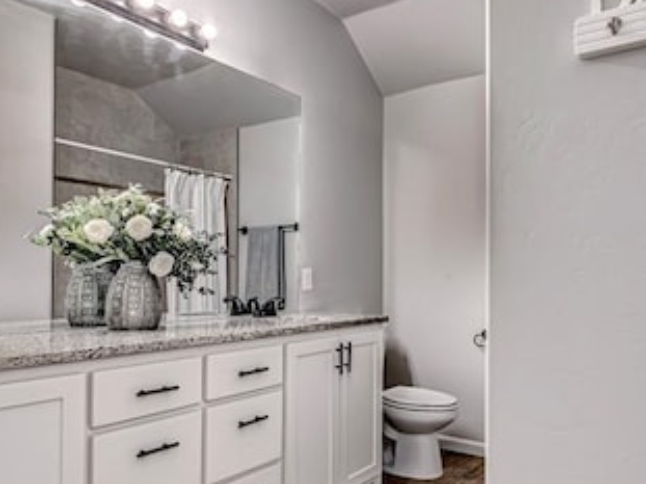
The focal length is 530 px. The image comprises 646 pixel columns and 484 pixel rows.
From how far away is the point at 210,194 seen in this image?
2552mm

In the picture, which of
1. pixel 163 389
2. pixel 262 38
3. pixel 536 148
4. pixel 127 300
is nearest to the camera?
pixel 536 148

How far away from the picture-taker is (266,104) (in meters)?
2.75

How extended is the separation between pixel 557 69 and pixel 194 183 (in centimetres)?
184

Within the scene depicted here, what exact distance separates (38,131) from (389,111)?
2156mm

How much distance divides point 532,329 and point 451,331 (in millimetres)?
2286

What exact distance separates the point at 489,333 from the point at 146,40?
1.90m

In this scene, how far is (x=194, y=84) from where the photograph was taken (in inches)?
97.3

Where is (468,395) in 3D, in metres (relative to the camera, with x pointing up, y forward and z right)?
(-0.93, 3.09, 0.89)

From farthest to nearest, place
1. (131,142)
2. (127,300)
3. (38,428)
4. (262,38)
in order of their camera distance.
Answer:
(262,38), (131,142), (127,300), (38,428)

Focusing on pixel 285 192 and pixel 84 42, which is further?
pixel 285 192

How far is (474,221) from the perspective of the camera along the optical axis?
311 centimetres

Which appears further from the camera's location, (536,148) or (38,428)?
(38,428)

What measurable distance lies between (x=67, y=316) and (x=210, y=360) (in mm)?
627

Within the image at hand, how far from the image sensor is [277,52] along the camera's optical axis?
2.78m

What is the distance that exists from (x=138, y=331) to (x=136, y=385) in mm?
394

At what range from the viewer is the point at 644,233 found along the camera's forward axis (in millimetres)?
847

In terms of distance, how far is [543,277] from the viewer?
95cm

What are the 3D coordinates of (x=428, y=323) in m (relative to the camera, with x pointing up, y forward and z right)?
(-0.52, 3.27, 0.68)

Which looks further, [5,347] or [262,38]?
[262,38]

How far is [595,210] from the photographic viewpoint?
90 centimetres

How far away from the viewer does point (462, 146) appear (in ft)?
10.5

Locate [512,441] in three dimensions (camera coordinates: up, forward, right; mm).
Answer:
(-383, 970, 365)
